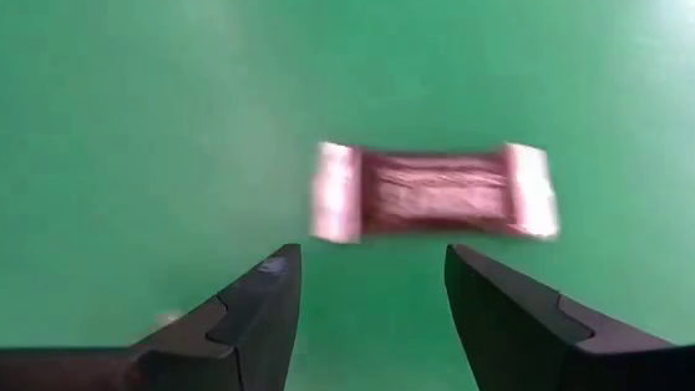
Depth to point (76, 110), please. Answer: 13.6 cm.
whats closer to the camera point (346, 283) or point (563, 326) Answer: Point (563, 326).
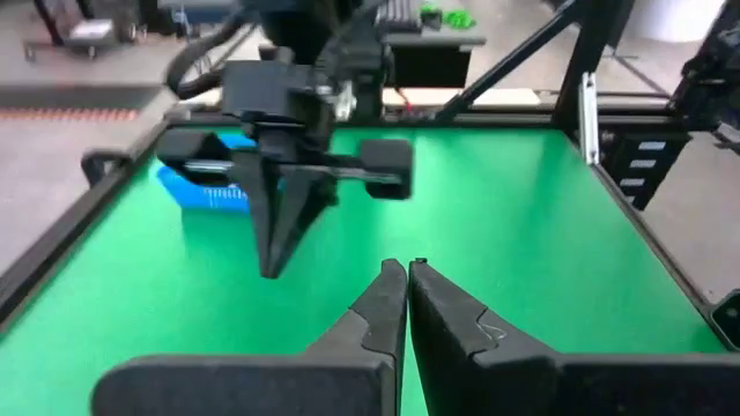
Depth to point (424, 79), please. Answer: 99.1 cm.
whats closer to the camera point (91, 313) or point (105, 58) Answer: Point (91, 313).
